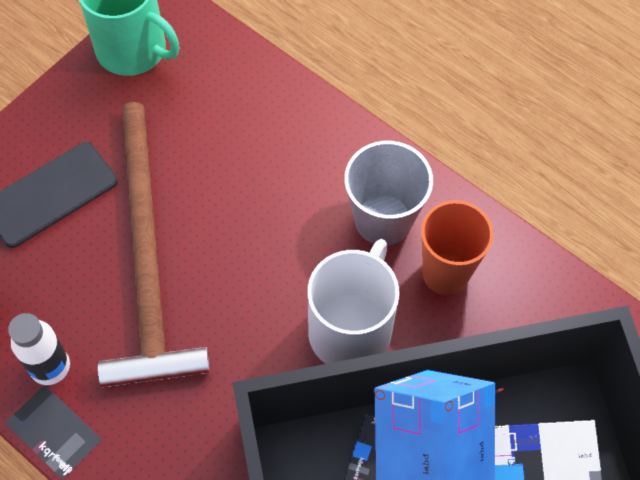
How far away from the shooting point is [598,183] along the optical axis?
2116mm

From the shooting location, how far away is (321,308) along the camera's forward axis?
1141 millimetres

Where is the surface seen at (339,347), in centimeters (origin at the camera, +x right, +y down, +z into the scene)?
(1.9, 10.6, 105.5)

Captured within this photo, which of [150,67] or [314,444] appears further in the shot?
[150,67]

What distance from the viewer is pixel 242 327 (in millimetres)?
1135

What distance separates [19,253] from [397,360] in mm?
447

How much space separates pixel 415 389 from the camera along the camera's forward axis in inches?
33.97

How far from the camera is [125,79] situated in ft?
4.168

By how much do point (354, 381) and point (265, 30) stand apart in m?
1.390

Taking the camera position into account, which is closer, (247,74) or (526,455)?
(526,455)

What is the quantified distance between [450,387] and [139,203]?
0.456 m

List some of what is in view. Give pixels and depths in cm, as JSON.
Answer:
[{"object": "card", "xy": [53, 431], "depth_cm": 108.4}, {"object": "mug", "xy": [128, 34], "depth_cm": 120.4}]

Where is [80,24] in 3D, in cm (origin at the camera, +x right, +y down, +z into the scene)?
(-50.7, -45.6, 227.6)

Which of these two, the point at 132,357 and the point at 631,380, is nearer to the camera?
the point at 631,380

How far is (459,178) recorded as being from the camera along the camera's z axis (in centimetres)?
121.5

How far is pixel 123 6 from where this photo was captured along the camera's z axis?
50.56 inches

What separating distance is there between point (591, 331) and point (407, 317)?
0.201m

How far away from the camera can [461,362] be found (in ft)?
3.385
